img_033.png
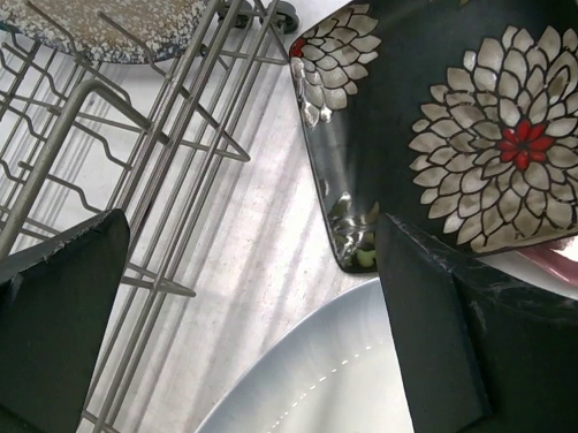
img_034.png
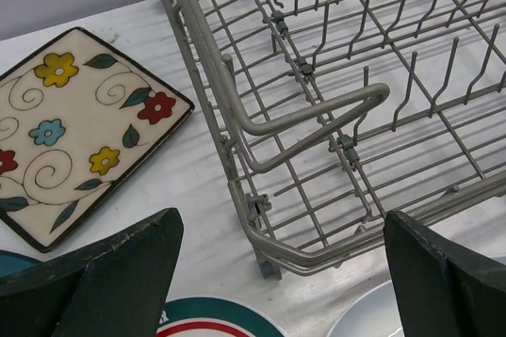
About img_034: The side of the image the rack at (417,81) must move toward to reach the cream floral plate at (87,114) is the left.
